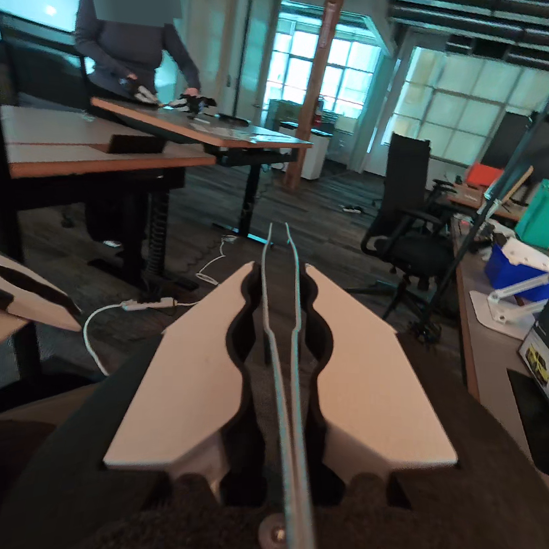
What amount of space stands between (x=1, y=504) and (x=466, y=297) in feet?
3.34

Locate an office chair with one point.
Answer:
[409, 235]

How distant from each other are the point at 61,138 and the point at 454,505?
1376 millimetres

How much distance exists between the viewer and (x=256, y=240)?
9.458 feet

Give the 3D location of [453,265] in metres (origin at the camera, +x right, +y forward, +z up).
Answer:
(0.670, 1.245, 0.024)

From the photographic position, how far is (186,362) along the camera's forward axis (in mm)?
84

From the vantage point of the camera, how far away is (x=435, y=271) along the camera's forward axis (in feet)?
5.71

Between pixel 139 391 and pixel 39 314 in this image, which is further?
pixel 39 314

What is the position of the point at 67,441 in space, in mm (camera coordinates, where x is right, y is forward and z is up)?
(-41, 66, -34)

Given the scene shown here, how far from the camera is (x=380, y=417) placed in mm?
68

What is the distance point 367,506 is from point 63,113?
1973 millimetres

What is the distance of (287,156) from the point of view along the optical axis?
235.2cm

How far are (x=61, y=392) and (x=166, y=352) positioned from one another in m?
1.24

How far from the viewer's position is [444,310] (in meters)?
2.43

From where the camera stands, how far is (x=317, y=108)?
4805 millimetres

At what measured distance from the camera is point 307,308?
0.382ft

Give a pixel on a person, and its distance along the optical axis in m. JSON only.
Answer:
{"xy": [130, 48], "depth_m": 1.845}
